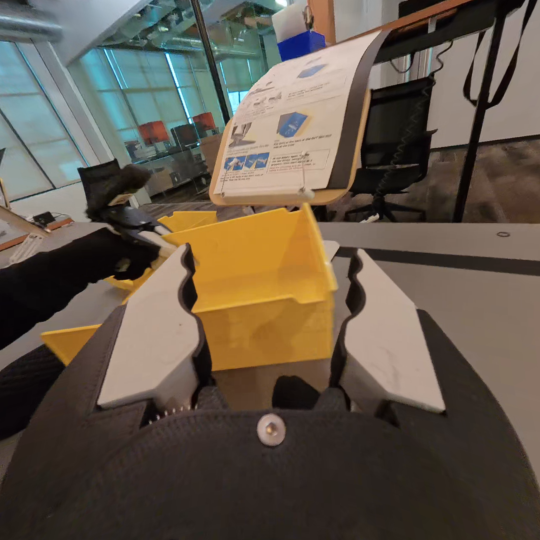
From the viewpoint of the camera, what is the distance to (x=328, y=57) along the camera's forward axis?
0.505m

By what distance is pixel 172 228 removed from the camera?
77.9 cm

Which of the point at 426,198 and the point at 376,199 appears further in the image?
the point at 426,198

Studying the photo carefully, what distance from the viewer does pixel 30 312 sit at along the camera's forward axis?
1.077 ft

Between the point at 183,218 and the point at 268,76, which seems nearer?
the point at 268,76

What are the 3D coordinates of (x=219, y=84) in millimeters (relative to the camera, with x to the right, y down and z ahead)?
(-368, -1346, 1696)

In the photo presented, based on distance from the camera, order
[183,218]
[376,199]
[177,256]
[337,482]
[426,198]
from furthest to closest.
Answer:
[426,198] → [376,199] → [183,218] → [177,256] → [337,482]

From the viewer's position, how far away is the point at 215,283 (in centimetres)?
42.0

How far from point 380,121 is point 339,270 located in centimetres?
192.3

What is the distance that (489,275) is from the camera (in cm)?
38.5

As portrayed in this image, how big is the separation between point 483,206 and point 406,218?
23.31 inches

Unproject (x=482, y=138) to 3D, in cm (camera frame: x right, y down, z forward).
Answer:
(304.4, -188.6, 335.7)

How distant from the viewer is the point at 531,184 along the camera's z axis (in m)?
2.098

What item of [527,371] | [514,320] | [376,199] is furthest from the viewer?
[376,199]

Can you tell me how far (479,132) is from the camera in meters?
1.427

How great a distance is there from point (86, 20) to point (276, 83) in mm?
4794

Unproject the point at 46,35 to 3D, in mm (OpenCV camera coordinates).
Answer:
(-3359, -3517, 3506)

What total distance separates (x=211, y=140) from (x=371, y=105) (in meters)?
2.395

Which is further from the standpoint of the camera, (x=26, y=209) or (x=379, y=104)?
(x=26, y=209)

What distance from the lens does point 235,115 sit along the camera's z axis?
0.565 meters

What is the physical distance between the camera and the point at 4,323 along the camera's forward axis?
12.45 inches

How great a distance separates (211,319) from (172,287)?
0.117m

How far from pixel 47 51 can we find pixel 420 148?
560.7cm
